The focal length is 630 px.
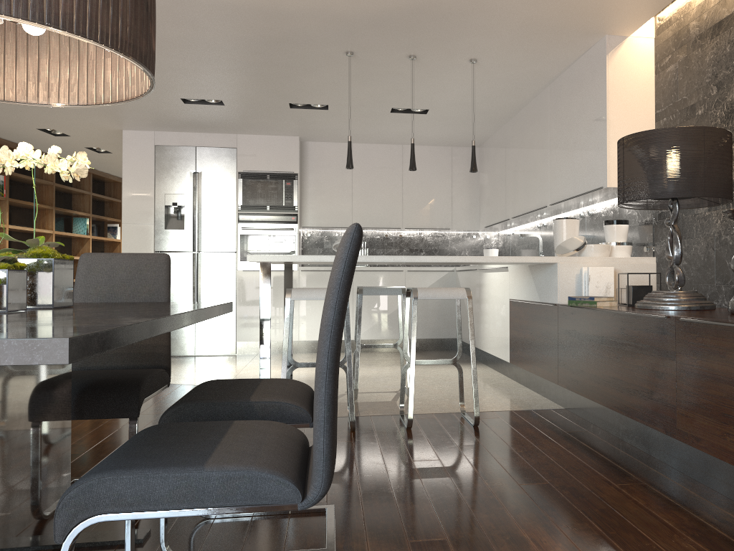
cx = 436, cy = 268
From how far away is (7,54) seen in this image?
1608 mm

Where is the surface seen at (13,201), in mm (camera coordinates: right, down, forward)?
(-5073, -806, 7561)

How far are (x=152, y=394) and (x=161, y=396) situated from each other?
241 centimetres

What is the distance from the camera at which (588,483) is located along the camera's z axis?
2624 millimetres

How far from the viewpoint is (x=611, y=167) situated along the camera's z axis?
4.25 meters

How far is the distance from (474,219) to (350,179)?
1.61 metres

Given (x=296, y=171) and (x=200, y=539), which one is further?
(x=296, y=171)

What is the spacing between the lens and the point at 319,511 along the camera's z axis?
2.30 meters

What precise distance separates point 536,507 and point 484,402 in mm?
2017

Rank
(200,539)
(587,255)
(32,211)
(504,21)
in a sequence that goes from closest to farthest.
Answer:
(200,539), (504,21), (587,255), (32,211)

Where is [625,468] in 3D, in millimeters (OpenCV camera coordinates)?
(849, 894, 2836)

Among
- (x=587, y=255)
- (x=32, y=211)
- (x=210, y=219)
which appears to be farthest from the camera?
(x=32, y=211)

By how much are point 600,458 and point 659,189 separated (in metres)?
1.38

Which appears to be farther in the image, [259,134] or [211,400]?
[259,134]

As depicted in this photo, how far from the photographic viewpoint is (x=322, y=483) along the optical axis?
4.08 feet

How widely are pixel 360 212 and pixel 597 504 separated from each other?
568 cm

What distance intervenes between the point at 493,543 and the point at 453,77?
3968 mm

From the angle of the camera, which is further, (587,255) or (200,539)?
(587,255)

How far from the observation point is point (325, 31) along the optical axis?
4207mm

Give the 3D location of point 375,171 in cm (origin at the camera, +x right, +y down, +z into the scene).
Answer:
(-73, -118, 766)

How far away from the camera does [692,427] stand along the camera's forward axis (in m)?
2.62

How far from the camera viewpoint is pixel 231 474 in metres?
1.21

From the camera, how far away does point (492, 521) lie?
221cm
